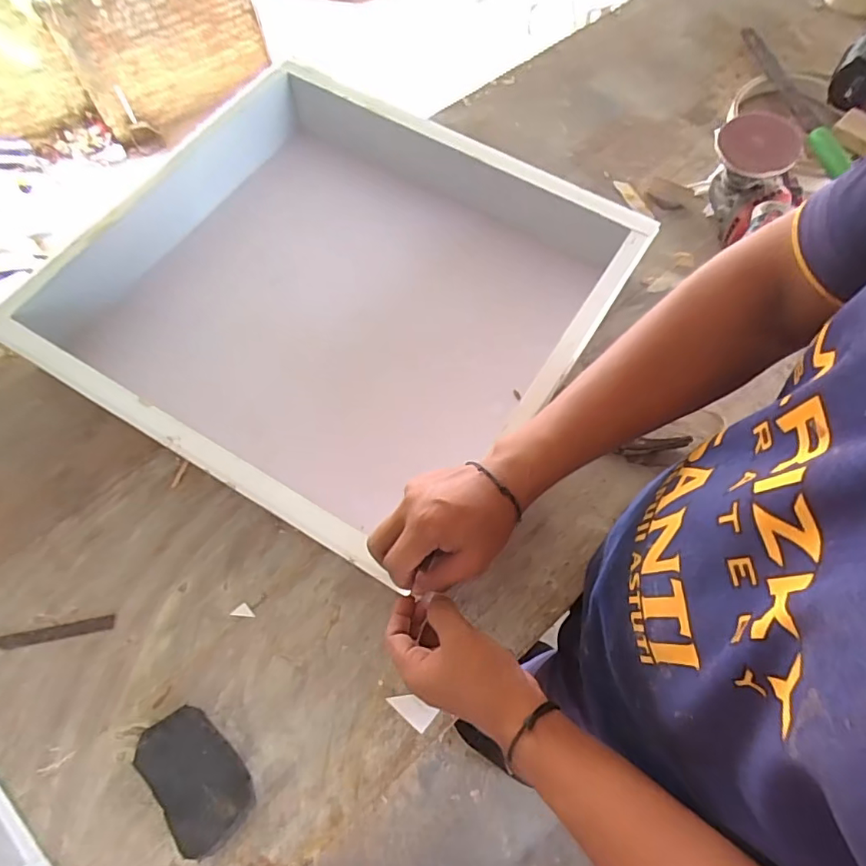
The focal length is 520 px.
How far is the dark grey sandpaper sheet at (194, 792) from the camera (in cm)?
42.7
